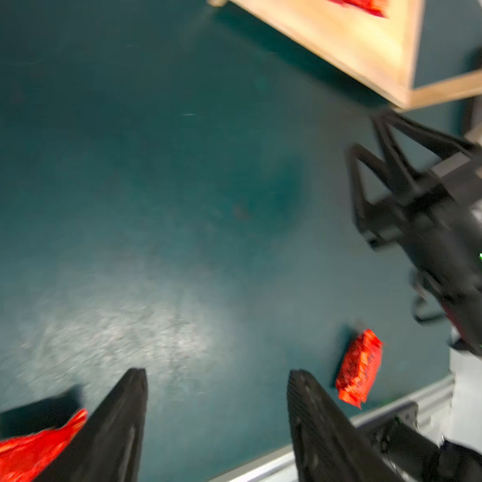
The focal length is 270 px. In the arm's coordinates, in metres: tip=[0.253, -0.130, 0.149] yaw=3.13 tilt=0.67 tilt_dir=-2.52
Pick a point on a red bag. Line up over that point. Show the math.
Red bag: at (23, 456)
Where the gripper would land: (123, 286)
Offset right in the image ≈ -0.068 m
Offset up in the image ≈ -0.091 m
Image right, in the arm's axes = (cos(yaw), sin(yaw)) = (cos(3.13), sin(3.13)) = (-1.000, 0.012)
Image up, in the arm's axes = (-sin(yaw), cos(yaw)) = (-0.012, -1.000)
Move = offset right · image right + offset up · image up = -0.068 · (-1.000, 0.012) + (-0.091) · (-0.012, -1.000) = (0.069, 0.090) m
Goal = tip + move = (0.253, -0.130) + (0.069, 0.090) = (0.322, -0.040) m
Length of the move = √(0.069² + 0.090²) = 0.113 m
Lined up to begin with (within 0.02 m)? 0.113 ≥ 0.02, so no
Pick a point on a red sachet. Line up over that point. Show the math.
Red sachet: at (360, 364)
Where the gripper would land: (123, 286)
Offset right in the image ≈ 0.295 m
Offset up in the image ≈ -0.139 m
Image right, in the arm's axes = (cos(yaw), sin(yaw)) = (cos(3.13), sin(3.13)) = (-1.000, 0.012)
Image up, in the arm's axes = (-sin(yaw), cos(yaw)) = (-0.012, -1.000)
Move = offset right · image right + offset up · image up = 0.295 · (-1.000, 0.012) + (-0.139) · (-0.012, -1.000) = (-0.293, 0.143) m
Goal = tip + move = (0.253, -0.130) + (-0.293, 0.143) = (-0.040, 0.013) m
Length of the move = √((-0.293)² + 0.143²) = 0.326 m
Lined up to begin with (within 0.02 m)? 0.326 ≥ 0.02, so no
